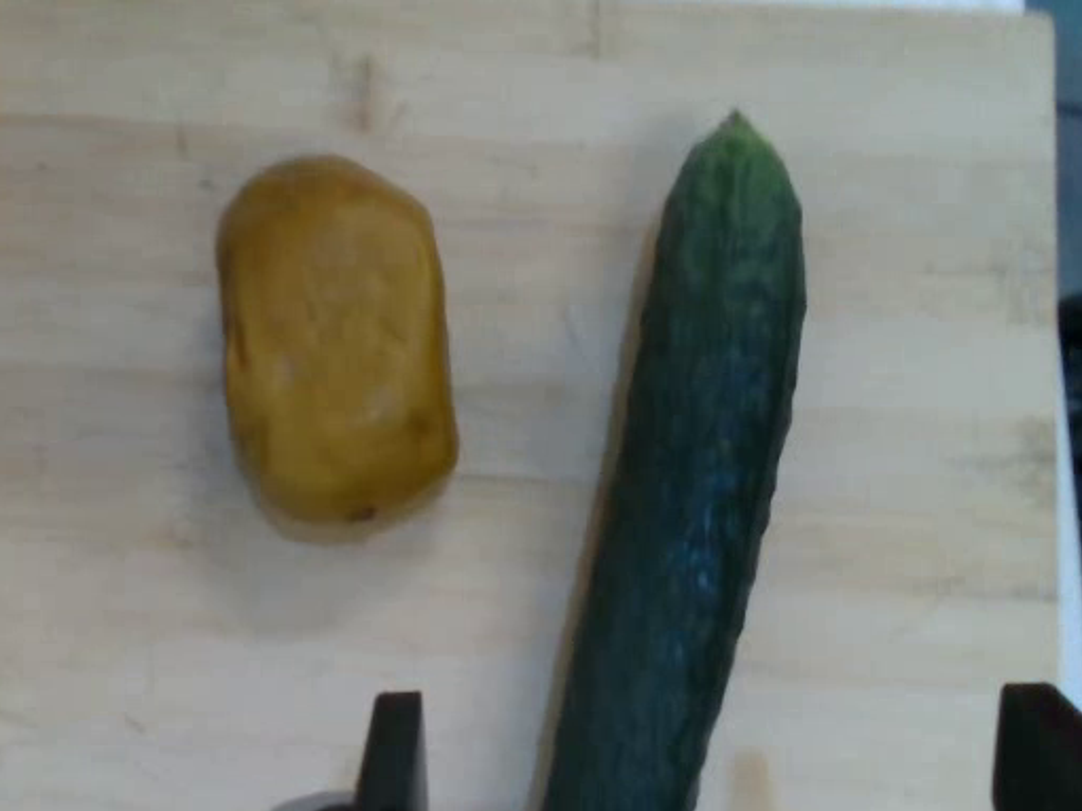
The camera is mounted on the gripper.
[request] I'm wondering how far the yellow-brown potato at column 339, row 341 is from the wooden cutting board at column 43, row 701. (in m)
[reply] 0.127 m.
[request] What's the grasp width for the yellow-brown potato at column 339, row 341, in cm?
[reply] 5.2 cm.
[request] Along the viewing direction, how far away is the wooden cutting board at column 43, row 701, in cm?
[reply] 33.6 cm.
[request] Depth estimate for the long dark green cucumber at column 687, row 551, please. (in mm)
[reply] 298 mm.
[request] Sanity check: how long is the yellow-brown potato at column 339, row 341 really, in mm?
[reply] 89 mm.
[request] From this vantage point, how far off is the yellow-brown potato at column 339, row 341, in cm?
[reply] 29.7 cm.
